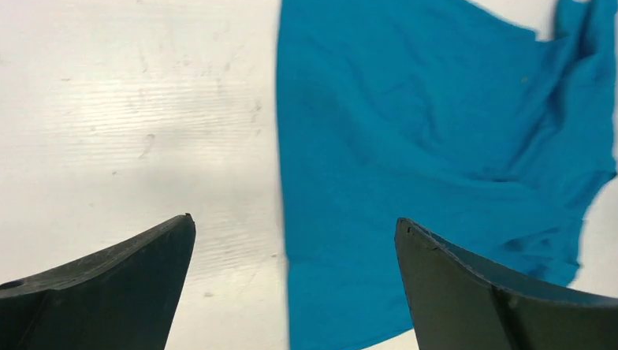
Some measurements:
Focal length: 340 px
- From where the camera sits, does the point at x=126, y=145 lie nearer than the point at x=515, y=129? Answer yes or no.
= Yes
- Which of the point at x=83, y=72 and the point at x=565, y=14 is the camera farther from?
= point at x=565, y=14
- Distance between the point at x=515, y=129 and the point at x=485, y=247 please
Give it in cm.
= 15.8
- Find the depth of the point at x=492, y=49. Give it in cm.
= 41.6
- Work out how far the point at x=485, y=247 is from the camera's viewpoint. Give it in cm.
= 44.1
